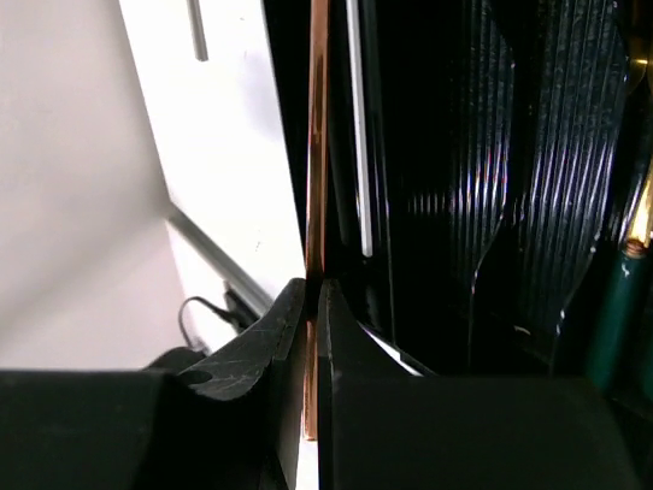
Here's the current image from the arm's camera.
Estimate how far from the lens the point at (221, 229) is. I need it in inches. Roughly 23.1 inches.
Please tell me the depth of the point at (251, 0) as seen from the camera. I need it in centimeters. About 33.2 centimeters.
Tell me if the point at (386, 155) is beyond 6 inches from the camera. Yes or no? Yes
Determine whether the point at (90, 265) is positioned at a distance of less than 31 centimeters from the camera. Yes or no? No
